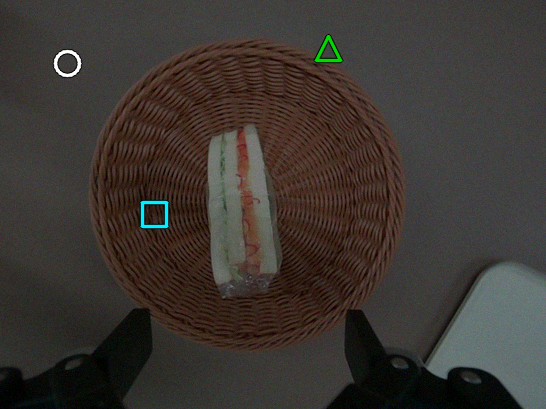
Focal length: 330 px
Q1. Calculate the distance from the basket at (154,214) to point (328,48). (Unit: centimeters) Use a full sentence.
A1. The distance of the basket at (154,214) from point (328,48) is about 24.7 cm.

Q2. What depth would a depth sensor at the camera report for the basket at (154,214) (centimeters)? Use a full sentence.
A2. In this image, the depth of the basket at (154,214) is roughly 34.8 cm.

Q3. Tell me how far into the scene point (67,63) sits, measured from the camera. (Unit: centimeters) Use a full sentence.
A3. In camera coordinates, point (67,63) has a depth of 33.4 cm.

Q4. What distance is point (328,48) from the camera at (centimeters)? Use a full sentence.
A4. From where the picture was taken, point (328,48) is about 33.2 cm away.

